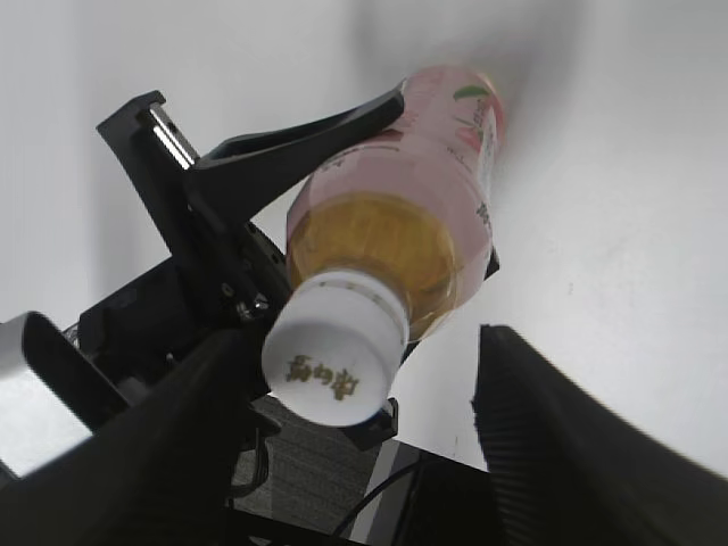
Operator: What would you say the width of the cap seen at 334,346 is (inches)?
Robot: 1.0 inches.
